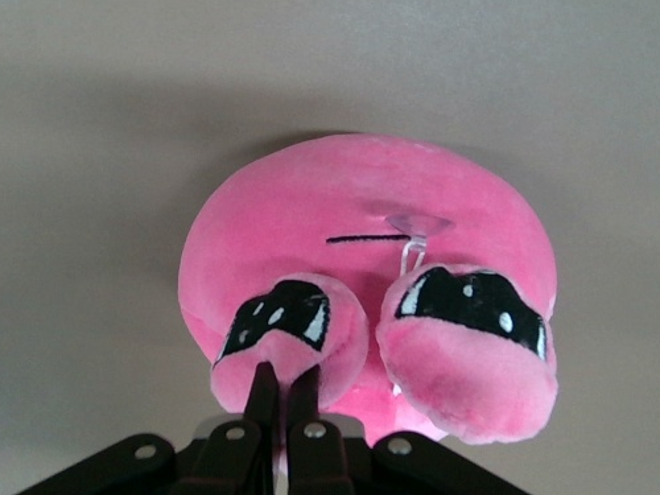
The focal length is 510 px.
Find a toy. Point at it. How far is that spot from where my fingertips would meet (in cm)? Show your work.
Where the fingertips would meet: at (287, 391), depth ≈ 16.4 cm
Toy: at (375, 259), depth ≈ 20.1 cm
Forward = object depth - fingertip depth = 20.1 - 16.4 = 3.7 cm
Right of the fingertips ≈ 3.2 cm
Down from the fingertips ≈ -3.9 cm
Distance = √(forward² + right² + down²) = √(3.7² + 3.2² + (-3.9)²) = 6.3 cm
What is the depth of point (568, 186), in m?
0.315
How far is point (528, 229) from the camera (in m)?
0.233
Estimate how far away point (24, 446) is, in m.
0.377
